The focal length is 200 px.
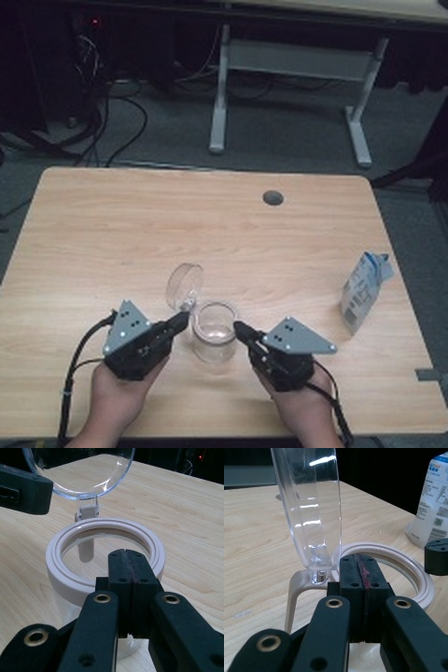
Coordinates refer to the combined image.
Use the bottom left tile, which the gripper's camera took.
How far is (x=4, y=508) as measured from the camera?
0.361 metres

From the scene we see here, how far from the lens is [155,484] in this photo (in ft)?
1.496

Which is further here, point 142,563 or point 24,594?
point 24,594

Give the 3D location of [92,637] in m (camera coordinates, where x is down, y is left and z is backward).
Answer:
(0.021, 0.005, -0.055)

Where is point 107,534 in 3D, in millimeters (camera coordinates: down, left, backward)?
(-21, 3, -167)

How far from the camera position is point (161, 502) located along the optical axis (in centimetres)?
39.2

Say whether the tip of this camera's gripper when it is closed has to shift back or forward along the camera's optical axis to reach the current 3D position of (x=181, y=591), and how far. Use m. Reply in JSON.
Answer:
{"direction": "forward", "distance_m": 0.117}

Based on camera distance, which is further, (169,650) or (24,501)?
(24,501)

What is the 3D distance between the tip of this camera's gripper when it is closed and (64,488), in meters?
0.088

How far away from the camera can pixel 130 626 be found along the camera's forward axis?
8.2cm

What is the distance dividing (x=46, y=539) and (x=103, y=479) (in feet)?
0.539

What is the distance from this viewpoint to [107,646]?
5.1 cm

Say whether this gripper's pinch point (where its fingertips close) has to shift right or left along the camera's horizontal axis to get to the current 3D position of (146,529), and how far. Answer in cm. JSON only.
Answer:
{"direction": "right", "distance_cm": 1.9}

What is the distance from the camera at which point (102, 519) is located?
161 millimetres

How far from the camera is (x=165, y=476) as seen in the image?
1.629ft

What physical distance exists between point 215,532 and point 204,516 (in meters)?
0.050

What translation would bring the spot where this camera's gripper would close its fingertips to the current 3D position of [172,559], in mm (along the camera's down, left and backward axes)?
(-7, -74, -157)

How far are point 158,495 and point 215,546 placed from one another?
177mm

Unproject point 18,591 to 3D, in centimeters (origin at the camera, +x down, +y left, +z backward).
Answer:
(3.5, 10.4, -22.3)

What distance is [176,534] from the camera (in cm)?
31.2

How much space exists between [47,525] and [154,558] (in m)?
0.244

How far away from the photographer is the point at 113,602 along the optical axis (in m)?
0.071

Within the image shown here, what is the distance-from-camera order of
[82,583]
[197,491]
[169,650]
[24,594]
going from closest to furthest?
[169,650]
[82,583]
[24,594]
[197,491]

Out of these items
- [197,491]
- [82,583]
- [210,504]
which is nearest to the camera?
[82,583]

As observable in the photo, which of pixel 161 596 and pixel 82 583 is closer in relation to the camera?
pixel 161 596
